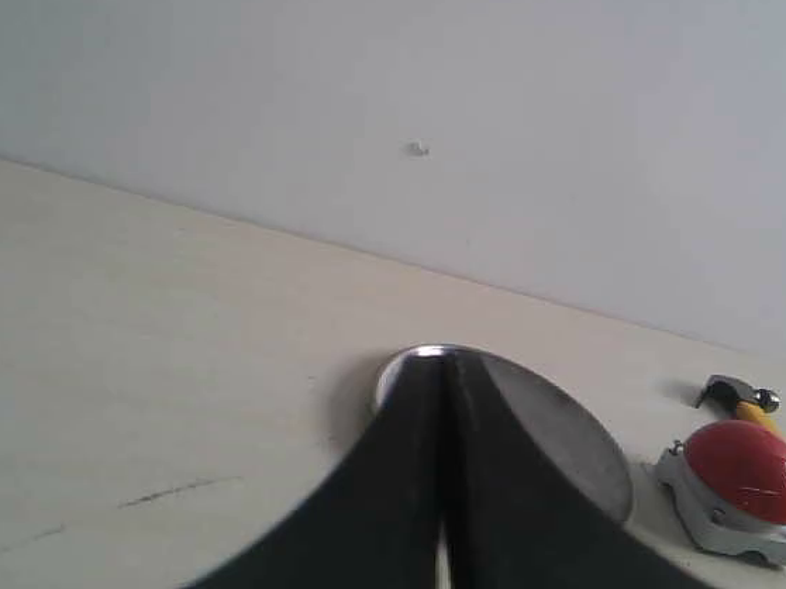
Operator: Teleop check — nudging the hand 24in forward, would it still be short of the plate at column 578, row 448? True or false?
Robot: False
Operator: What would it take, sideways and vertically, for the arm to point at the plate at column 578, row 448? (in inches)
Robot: Right 4.1in, down 11.0in
